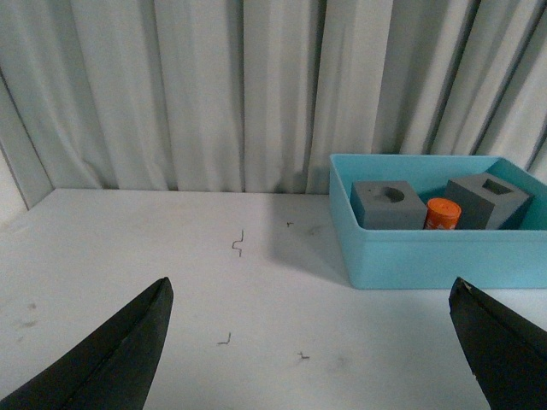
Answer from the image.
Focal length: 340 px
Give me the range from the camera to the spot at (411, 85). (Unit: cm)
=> It's about 56.8 centimeters away.
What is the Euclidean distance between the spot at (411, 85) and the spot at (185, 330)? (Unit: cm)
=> Around 51.3 centimeters.
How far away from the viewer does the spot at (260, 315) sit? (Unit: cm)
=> It's about 42.4 centimeters away.
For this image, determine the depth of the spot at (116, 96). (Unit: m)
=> 0.559 meters, roughly.
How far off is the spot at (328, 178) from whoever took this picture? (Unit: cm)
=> Depth: 65.0 centimeters.
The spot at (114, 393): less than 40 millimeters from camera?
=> No
